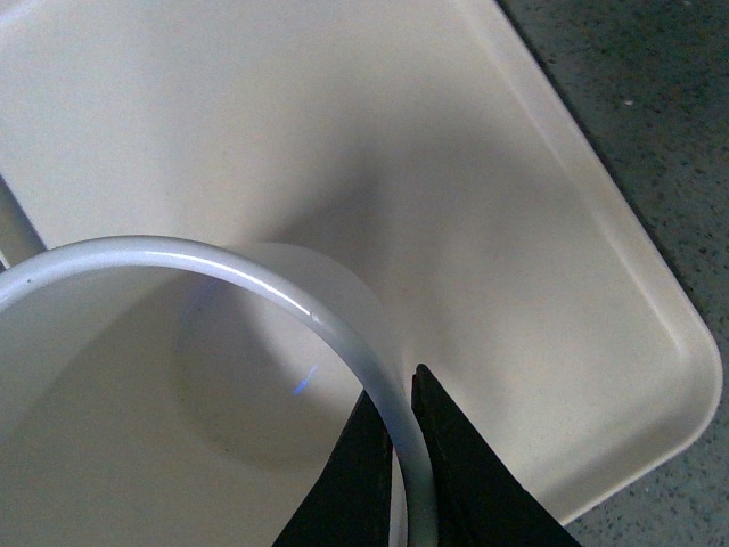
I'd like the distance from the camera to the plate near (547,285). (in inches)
Around 7.1 inches.
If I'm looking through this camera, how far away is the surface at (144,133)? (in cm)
Looks like 17.8 centimeters.
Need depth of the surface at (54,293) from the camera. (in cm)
Somewhere near 8.1 centimeters.
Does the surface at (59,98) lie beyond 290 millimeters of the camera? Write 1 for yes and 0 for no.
0
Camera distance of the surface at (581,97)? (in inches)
I'd estimate 7.2 inches.
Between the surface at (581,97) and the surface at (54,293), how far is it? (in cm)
The distance is about 19.4 centimeters.
